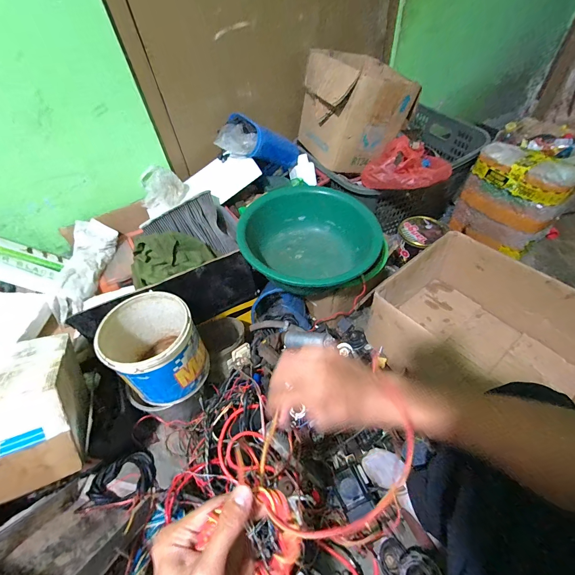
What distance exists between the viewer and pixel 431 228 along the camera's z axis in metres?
1.003

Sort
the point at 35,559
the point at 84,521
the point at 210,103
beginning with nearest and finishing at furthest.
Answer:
the point at 35,559 → the point at 84,521 → the point at 210,103

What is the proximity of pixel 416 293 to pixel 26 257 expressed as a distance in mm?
1126

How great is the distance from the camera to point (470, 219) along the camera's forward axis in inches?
41.86

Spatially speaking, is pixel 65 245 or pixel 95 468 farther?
pixel 65 245

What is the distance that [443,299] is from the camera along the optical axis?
3.222ft

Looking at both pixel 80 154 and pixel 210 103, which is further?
pixel 210 103

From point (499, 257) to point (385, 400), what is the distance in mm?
717

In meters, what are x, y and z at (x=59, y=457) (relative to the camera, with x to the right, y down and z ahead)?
(-0.399, 0.298, 0.530)

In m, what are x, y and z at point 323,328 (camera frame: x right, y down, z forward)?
(0.110, 0.125, 0.924)

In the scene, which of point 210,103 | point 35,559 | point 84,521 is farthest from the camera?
point 210,103

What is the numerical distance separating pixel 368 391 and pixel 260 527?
0.506 meters

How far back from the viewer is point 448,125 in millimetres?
1100

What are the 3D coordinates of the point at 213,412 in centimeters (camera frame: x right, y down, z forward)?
(-17.9, 30.3, 73.6)

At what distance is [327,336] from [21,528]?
749 millimetres

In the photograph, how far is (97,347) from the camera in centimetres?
57.5

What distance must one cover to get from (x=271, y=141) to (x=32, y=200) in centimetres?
65.3

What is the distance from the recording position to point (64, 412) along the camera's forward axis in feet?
1.722

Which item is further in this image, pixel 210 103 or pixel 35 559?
pixel 210 103

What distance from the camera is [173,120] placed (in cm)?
86.3

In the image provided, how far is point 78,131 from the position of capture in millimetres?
752

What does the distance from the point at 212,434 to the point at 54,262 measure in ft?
2.033

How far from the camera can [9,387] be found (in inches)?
19.45
